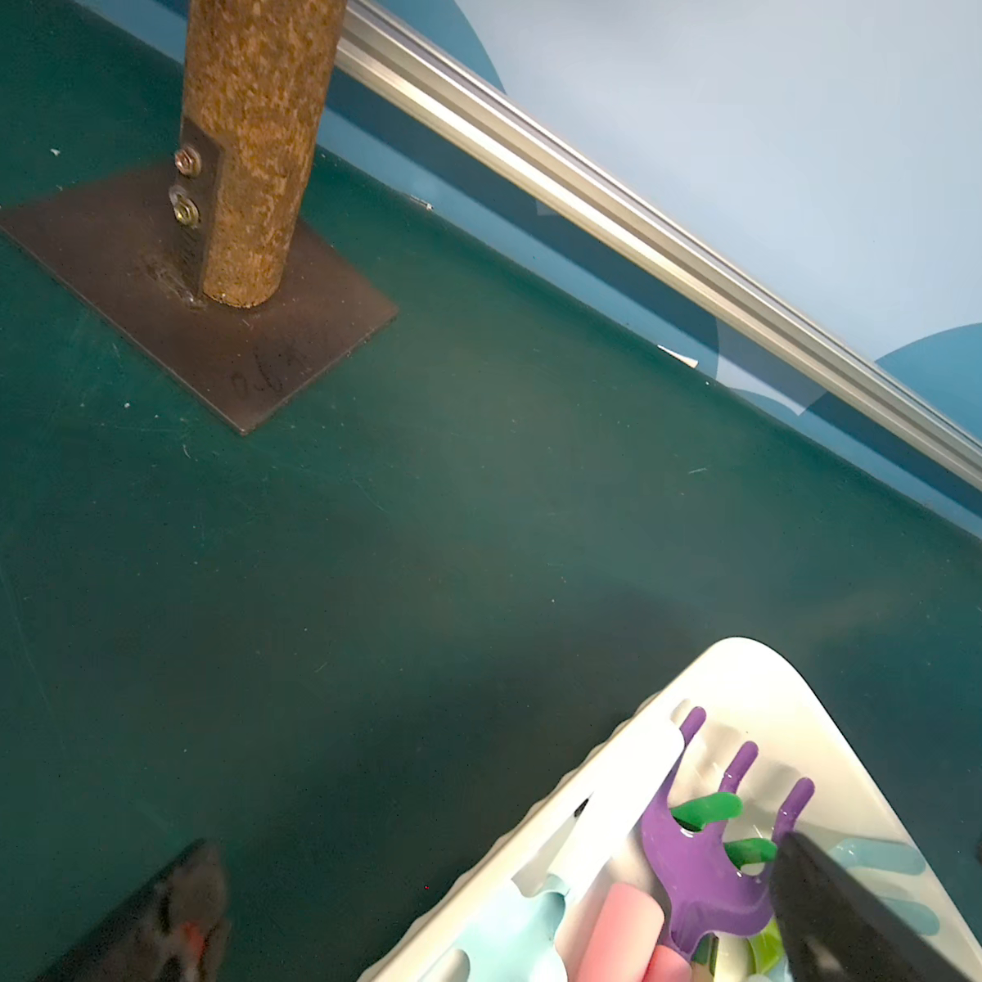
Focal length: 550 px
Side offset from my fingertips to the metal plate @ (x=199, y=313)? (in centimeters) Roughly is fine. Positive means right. -15
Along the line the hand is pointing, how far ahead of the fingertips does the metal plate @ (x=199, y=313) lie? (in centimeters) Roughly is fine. 22
